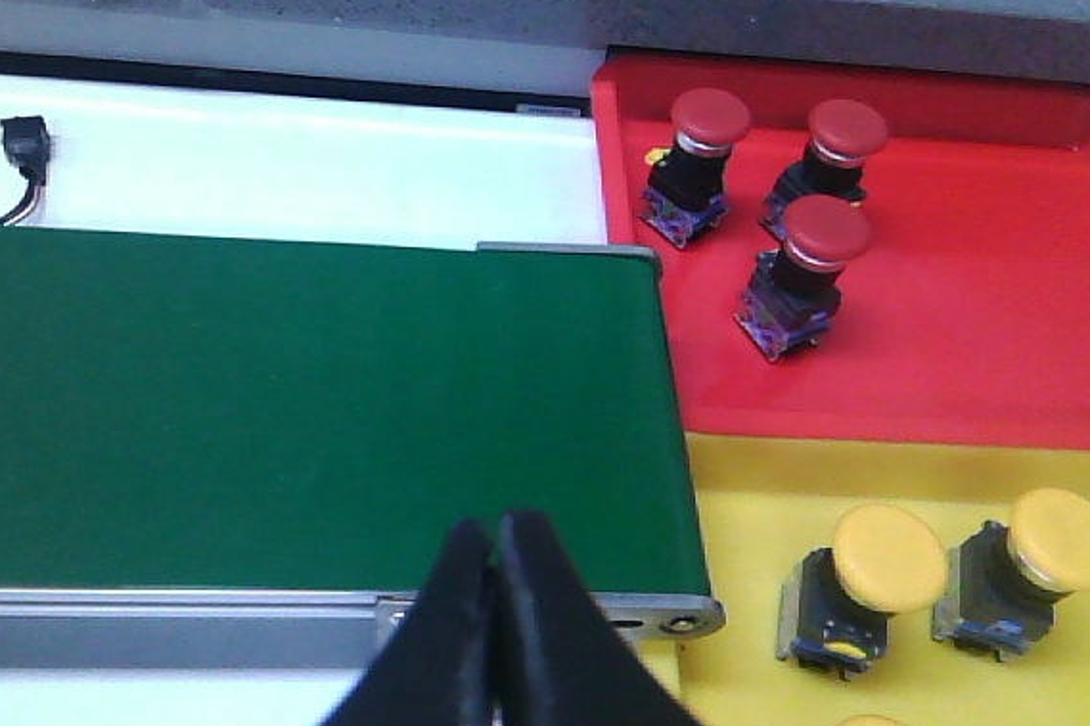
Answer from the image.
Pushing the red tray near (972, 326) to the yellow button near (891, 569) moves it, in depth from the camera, closer
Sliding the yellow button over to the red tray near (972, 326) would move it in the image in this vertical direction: up.
